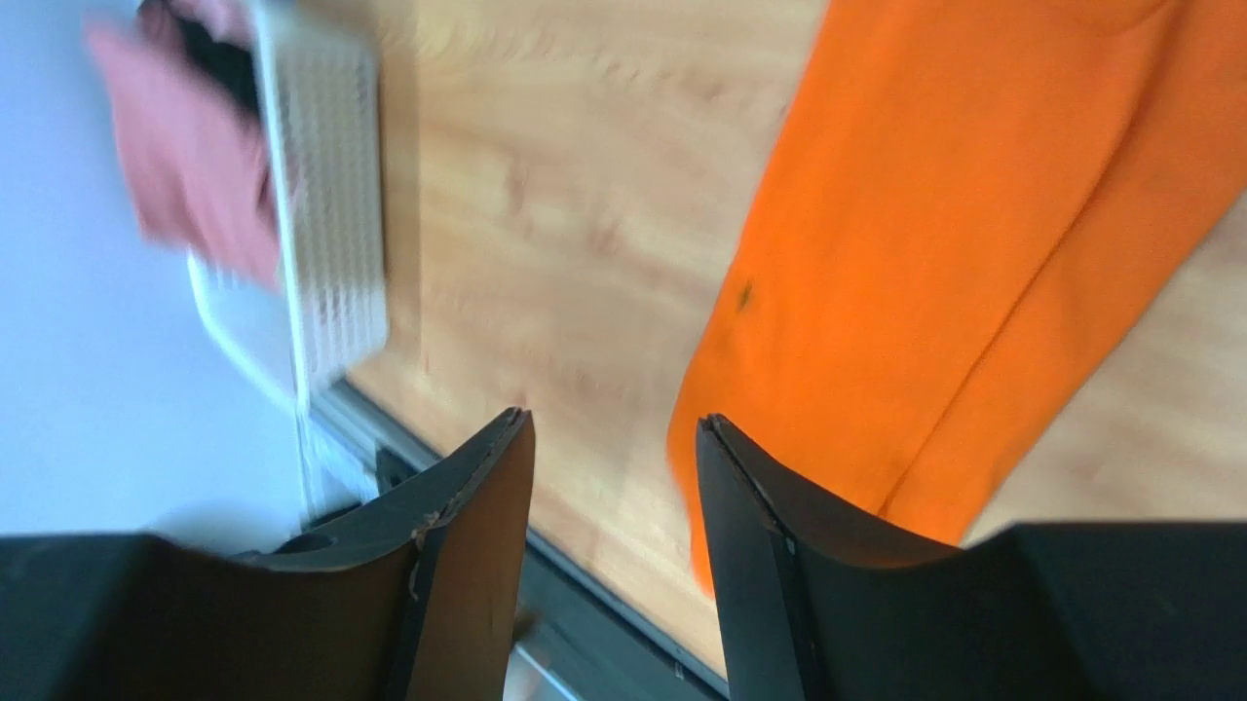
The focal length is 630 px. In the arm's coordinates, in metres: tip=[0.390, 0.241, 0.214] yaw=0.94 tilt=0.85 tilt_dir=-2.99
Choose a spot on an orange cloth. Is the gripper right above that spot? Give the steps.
Orange cloth: at (1006, 173)
Where the gripper would land: (879, 282)
Offset right in the image ≈ 0.044 m
Offset up in the image ≈ 0.050 m
Image right, in the arm's axes = (cos(yaw), sin(yaw)) = (cos(0.94), sin(0.94)) = (0.590, 0.808)
Image up, in the arm's axes = (-sin(yaw), cos(yaw)) = (-0.808, 0.590)
Move = offset right · image right + offset up · image up = 0.044 · (0.590, 0.808) + 0.050 · (-0.808, 0.590) = (-0.014, 0.065) m
Goal = tip + move = (0.390, 0.241) + (-0.014, 0.065) = (0.376, 0.306) m
Length of the move = √((-0.014)² + 0.065²) = 0.066 m
Lined up (within 0.02 m)? 0.066 ≥ 0.02, so no
